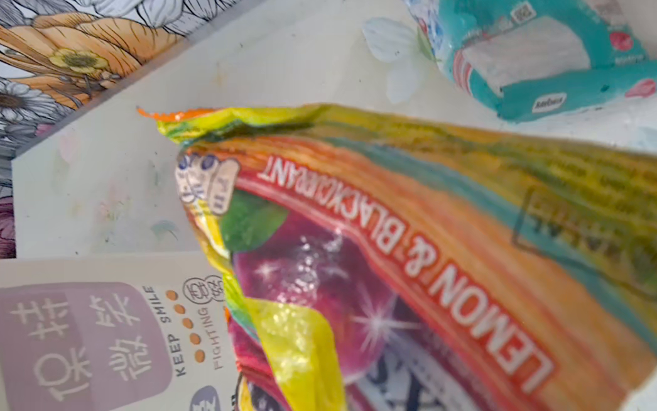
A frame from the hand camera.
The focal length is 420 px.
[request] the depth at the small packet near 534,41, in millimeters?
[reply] 249 mm.
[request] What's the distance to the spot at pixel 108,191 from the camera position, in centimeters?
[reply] 63 cm.
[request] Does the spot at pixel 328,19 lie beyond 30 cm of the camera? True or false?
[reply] true
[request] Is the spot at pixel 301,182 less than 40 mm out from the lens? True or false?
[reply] false
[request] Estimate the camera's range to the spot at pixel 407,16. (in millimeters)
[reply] The camera is 383 mm from the spot at pixel 407,16.
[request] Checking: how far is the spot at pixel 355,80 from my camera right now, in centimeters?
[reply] Estimated at 41 cm.
